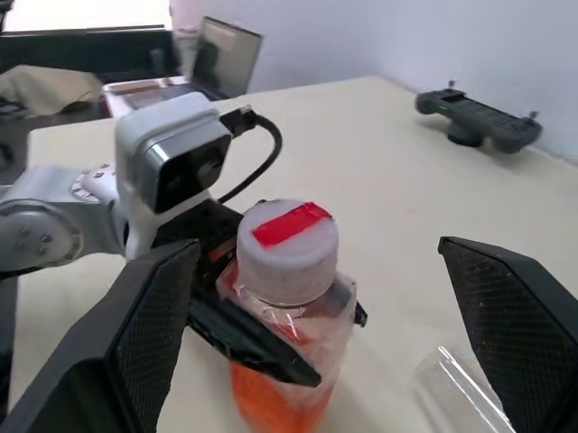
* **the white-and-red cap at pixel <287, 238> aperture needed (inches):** 1.4
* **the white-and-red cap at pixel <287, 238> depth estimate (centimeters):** 12.8
